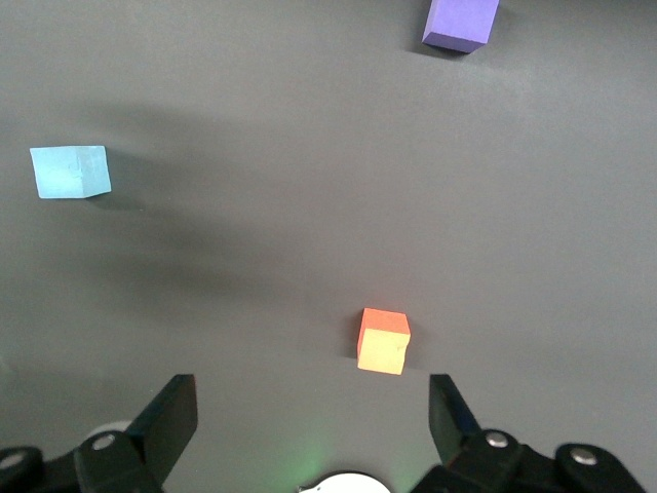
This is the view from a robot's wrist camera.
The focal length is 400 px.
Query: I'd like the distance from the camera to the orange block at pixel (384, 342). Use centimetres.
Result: 52.7 centimetres
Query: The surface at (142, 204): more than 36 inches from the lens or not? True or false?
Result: false
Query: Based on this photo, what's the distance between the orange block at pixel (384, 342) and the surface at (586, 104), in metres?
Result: 0.391 metres
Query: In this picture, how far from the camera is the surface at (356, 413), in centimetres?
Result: 62.8 centimetres
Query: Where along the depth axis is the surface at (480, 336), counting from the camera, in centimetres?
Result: 57.9 centimetres
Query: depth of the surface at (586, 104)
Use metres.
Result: 0.485 metres
